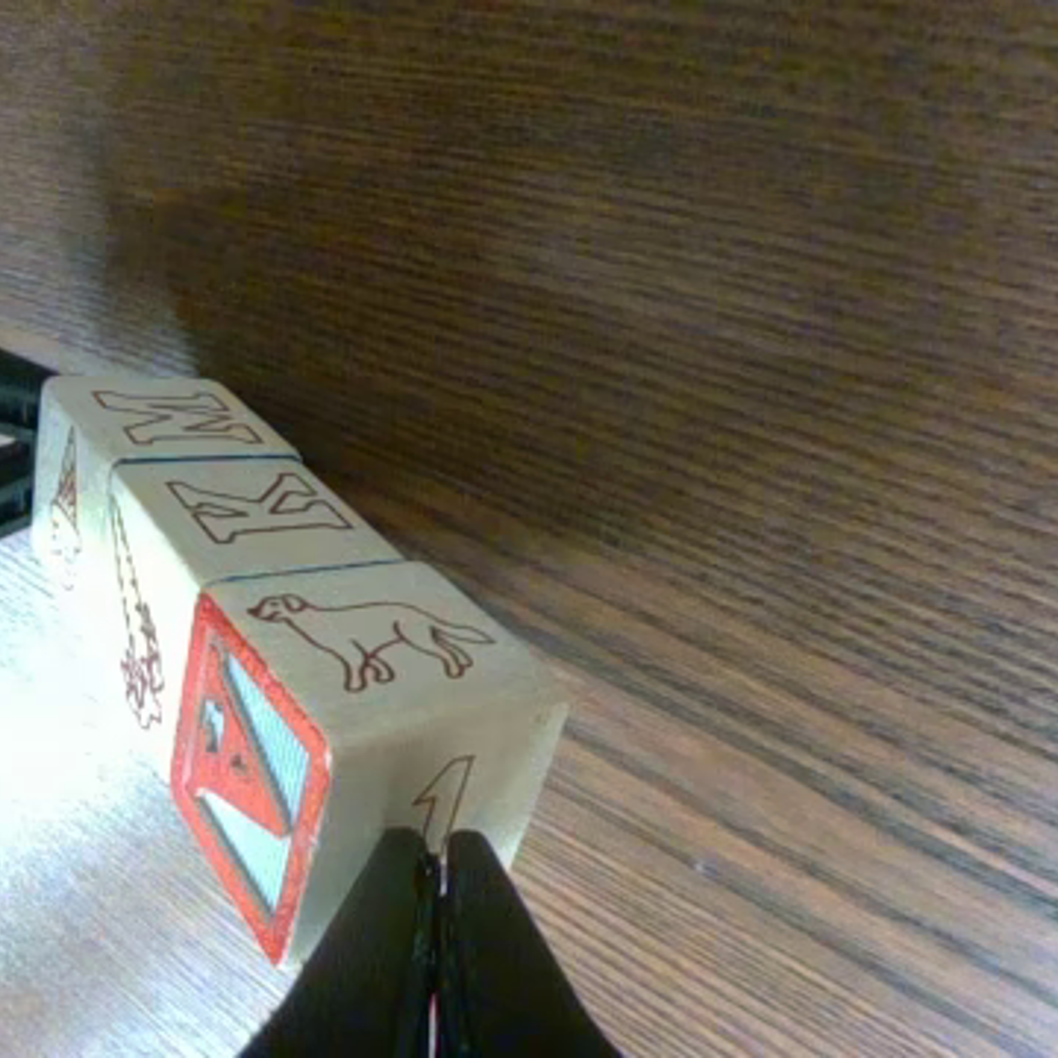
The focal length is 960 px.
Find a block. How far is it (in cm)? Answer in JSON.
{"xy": [371, 706], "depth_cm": 9.1}
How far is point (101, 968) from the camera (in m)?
0.229
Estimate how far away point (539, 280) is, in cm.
12.7
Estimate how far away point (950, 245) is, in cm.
10.0
